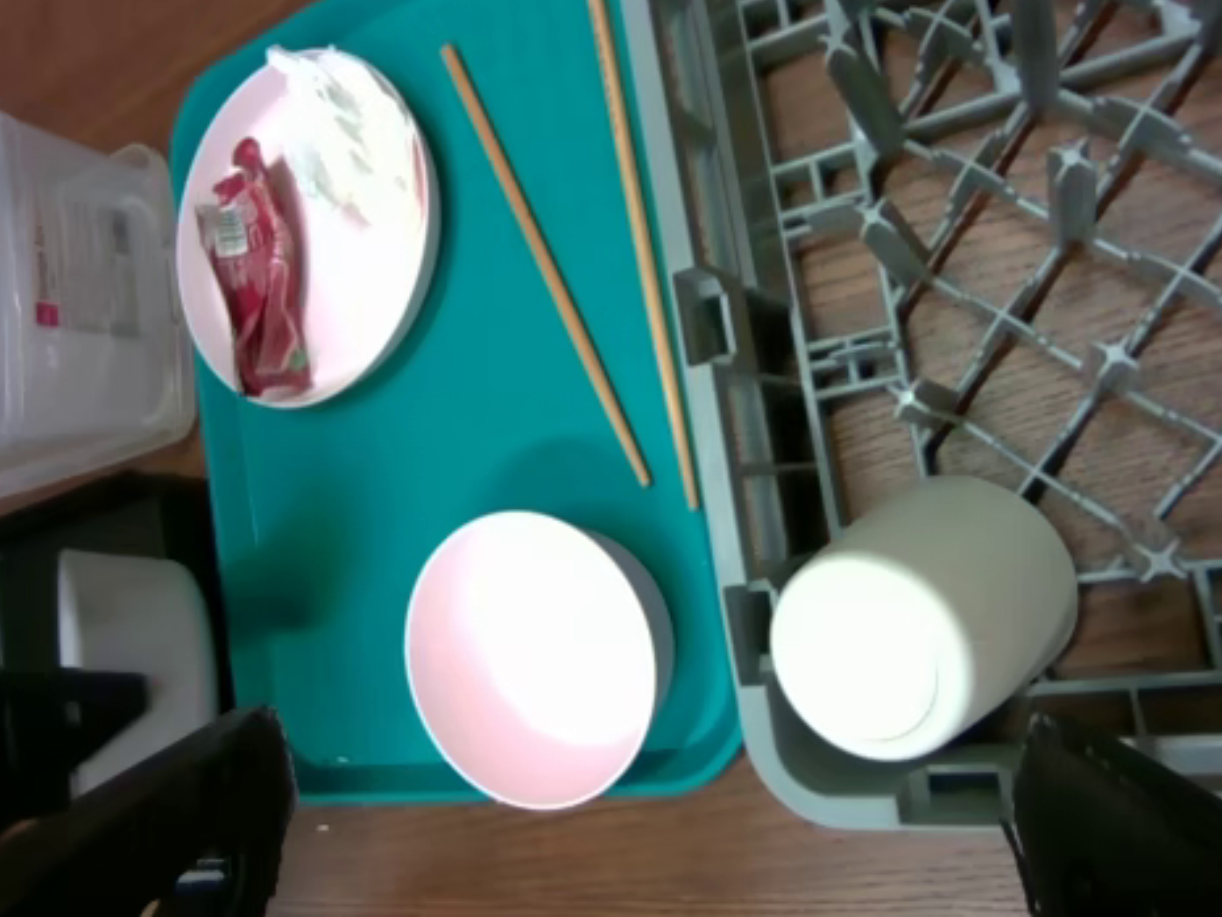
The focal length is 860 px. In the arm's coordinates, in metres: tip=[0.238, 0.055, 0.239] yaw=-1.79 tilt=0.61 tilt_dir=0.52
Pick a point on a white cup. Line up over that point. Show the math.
White cup: at (928, 610)
Going straight down, the gripper lands at: (874, 582)
Offset right in the image ≈ 0.014 m
Offset up in the image ≈ -0.006 m
Image right, in the arm's axes = (cos(yaw), sin(yaw)) = (cos(-1.79), sin(-1.79)) = (-0.217, -0.976)
Image up, in the arm's axes = (-sin(yaw), cos(yaw)) = (0.976, -0.217)
Move = offset right × image right + offset up × image up = 0.014 × (-0.217, -0.976) + (-0.006) × (0.976, -0.217) = (-0.009, -0.012) m
Target = tip + move = (0.238, 0.055) + (-0.009, -0.012) = (0.229, 0.043) m
Length of the move = √((-0.009)² + (-0.012)²) = 0.015 m
Lined up before the move (within 0.02 m)? 0.015 < 0.02, so yes
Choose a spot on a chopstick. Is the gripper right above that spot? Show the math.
Chopstick: at (450, 51)
Going straight down, the gripper lands at: (874, 582)
Offset right in the image ≈ -0.230 m
Offset up in the image ≈ 0.227 m
Image right, in the arm's axes = (cos(yaw), sin(yaw)) = (cos(-1.79), sin(-1.79)) = (-0.217, -0.976)
Image up, in the arm's axes = (-sin(yaw), cos(yaw)) = (0.976, -0.217)
Move = offset right × image right + offset up × image up = -0.230 × (-0.217, -0.976) + 0.227 × (0.976, -0.217) = (0.271, 0.175) m
Target = tip + move = (0.238, 0.055) + (0.271, 0.175) = (0.509, 0.230) m
Length of the move = √(0.271² + 0.175²) = 0.323 m
Lined up (within 0.02 m)? 0.323 ≥ 0.02, so no
